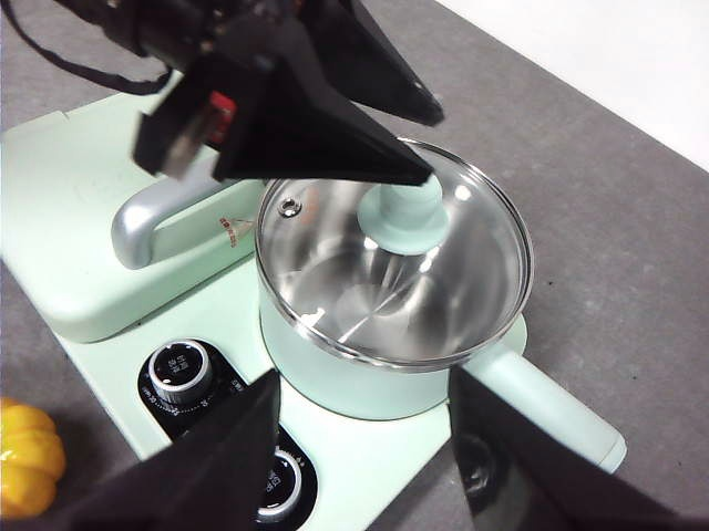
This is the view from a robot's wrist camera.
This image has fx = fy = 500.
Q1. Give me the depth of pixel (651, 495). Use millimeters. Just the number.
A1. 363

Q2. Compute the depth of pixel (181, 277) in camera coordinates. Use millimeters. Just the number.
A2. 323

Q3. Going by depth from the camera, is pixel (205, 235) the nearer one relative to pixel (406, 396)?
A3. no

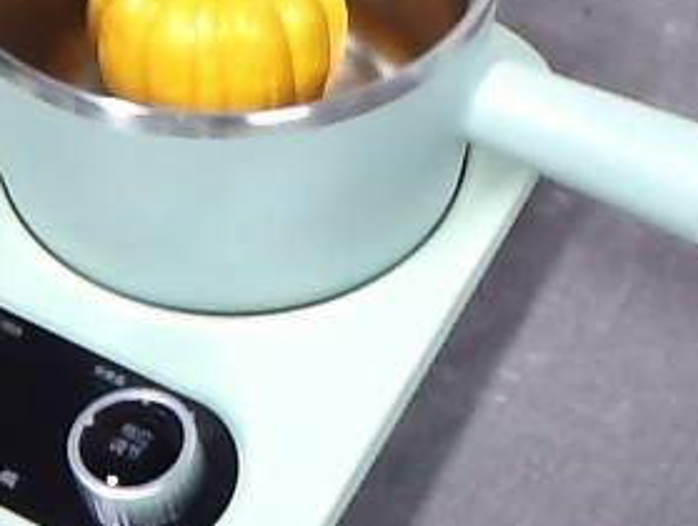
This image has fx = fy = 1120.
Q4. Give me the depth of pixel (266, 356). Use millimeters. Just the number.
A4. 337

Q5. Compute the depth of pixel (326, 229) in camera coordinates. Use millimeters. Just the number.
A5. 321

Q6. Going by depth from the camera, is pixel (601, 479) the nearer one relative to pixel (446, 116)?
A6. no

